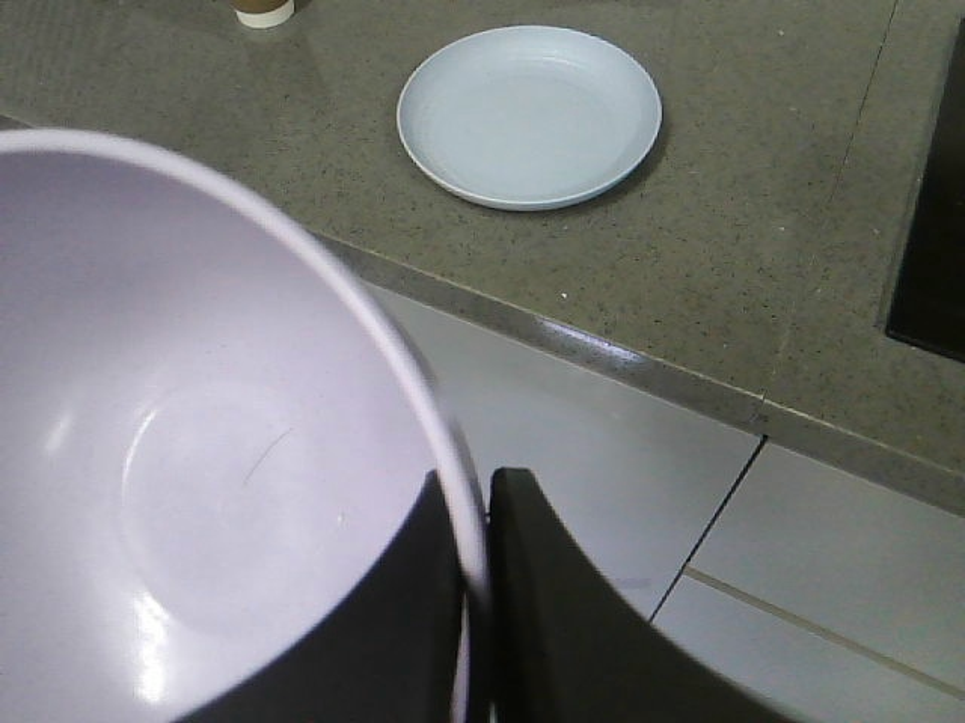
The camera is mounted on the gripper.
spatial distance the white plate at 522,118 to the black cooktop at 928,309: 14 in
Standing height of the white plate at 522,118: 1 in
